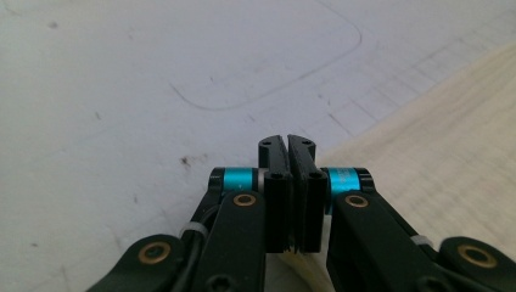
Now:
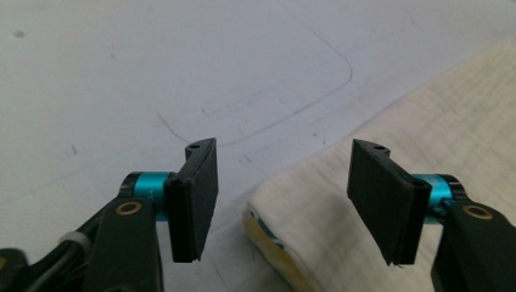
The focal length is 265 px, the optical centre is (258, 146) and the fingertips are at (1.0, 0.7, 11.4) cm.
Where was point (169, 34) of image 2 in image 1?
[182, 15]
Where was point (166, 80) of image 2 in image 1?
[177, 55]
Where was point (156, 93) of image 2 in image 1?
[168, 66]
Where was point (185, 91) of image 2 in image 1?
[195, 63]
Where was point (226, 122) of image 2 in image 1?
[233, 88]
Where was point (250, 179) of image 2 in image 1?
[254, 137]
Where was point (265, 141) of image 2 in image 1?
[270, 103]
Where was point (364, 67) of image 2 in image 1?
[374, 32]
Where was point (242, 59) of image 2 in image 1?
[250, 32]
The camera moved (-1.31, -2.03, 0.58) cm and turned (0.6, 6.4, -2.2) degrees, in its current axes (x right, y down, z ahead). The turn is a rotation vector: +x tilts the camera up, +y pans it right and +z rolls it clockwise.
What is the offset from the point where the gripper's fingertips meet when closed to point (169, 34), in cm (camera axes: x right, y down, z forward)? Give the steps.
Same point in image 1: (182, 15)
Lens distortion: small
With the camera's turn undone = (182, 15) rotated by (-0.6, -6.4, 2.2) degrees = (155, 10)
Disparity in y = 10 - 34 = -24 px
Pixels from centre = 10 - 146 = -136 px
Depth = (focal length * move down - pixels from centre * move ahead) / disparity = (265 * (-2.03) - (-136) * 0.58) / (-24) = (-537.95 - (-78.88)) / (-24) = -459.07 / (-24) = 19.1 cm
Right of the camera = (x - centre x) * depth / focal length = (169 - 258) * 19.1 / 265 = -6.4 cm
Down from the camera = (y - centre y) * depth / focal length = (34 - 146) * 19.1 / 265 = -8.1 cm
Offset = (right, down, depth) - fingertips = (-6.4, -8.1, 19.1) - (1.0, 0.7, 11.4) = (-7.4, -8.8, 7.7) cm
Would the fingertips close on that exact spot? no
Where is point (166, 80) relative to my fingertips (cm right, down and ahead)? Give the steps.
Same point in image 1: (177, 55)
Lens distortion: small
With the camera's turn undone = (177, 55) rotated by (-0.6, -6.4, 2.2) degrees = (147, 51)
Disparity in y = 51 - 80 = -29 px
Pixels from centre = 51 - 146 = -95 px
Depth = (focal length * move down - pixels from centre * move ahead) / disparity = (265 * (-2.03) - (-95) * 0.58) / (-29) = (-537.95 - (-55.1)) / (-29) = -482.85 / (-29) = 16.7 cm
Right of the camera = (x - centre x) * depth / focal length = (166 - 258) * 16.7 / 265 = -5.8 cm
Down from the camera = (y - centre y) * depth / focal length = (80 - 146) * 16.7 / 265 = -4.2 cm
Offset = (right, down, depth) - fingertips = (-5.8, -4.2, 16.7) - (1.0, 0.7, 11.4) = (-6.8, -4.9, 5.3) cm
Would the fingertips close on that exact spot? no
